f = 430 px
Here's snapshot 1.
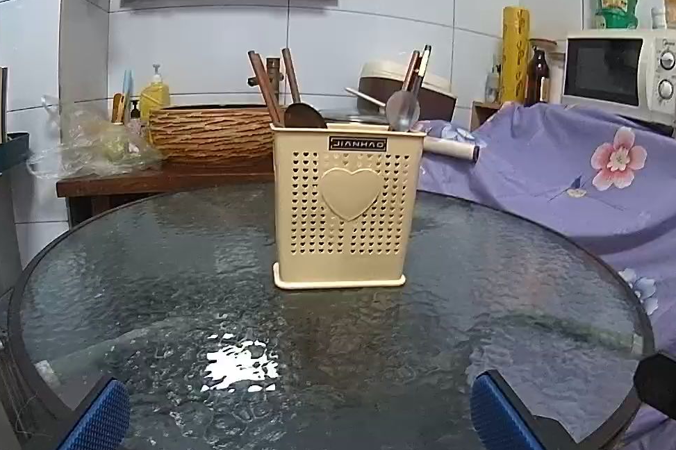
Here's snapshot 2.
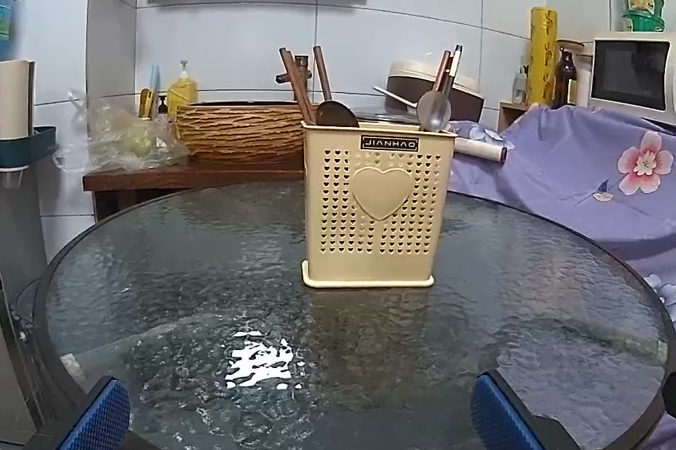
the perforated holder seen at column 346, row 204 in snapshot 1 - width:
13 cm.
